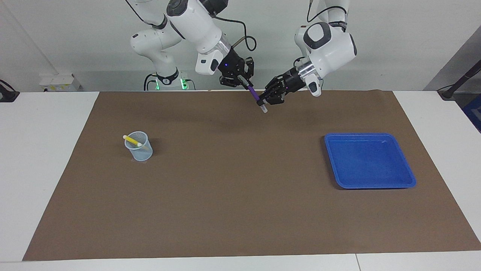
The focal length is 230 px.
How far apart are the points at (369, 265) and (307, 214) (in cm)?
24.6
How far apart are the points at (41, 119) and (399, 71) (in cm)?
254.6
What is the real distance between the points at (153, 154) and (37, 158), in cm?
49.1
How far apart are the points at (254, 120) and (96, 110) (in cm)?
78.5
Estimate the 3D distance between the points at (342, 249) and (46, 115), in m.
1.42
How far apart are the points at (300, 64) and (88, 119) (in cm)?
100.8
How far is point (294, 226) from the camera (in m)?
0.85
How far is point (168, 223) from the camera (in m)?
0.84
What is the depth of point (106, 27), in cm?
156.2
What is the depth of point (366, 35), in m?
1.70
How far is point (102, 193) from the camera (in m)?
0.90
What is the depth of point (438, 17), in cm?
161.7
